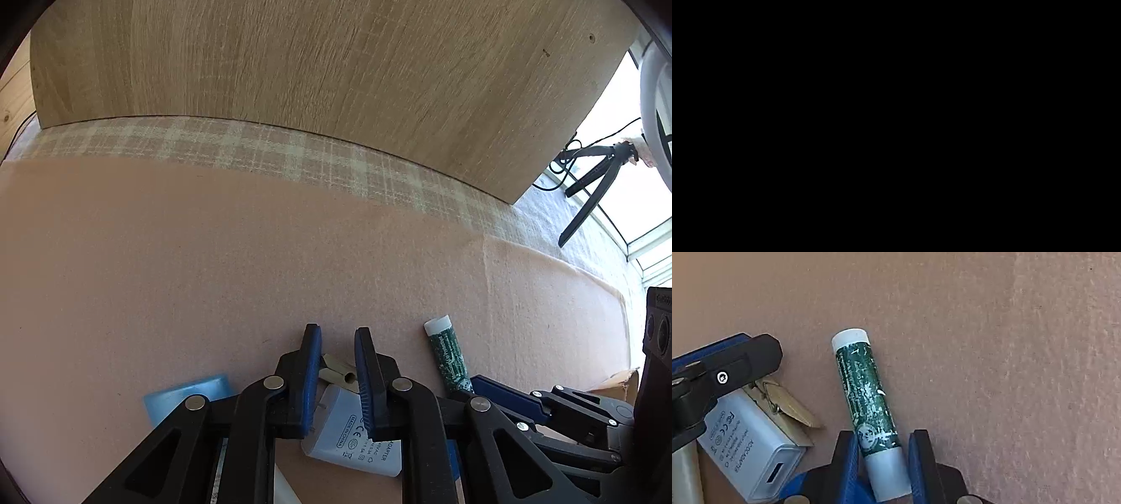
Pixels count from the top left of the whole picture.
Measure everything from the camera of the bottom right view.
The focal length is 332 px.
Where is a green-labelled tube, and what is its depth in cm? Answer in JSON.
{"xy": [867, 413], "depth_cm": 12.0}
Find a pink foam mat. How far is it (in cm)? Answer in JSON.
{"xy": [1095, 386], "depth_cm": 10.7}
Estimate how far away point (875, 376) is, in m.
0.128
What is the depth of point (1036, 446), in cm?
11.0
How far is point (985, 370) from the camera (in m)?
0.126
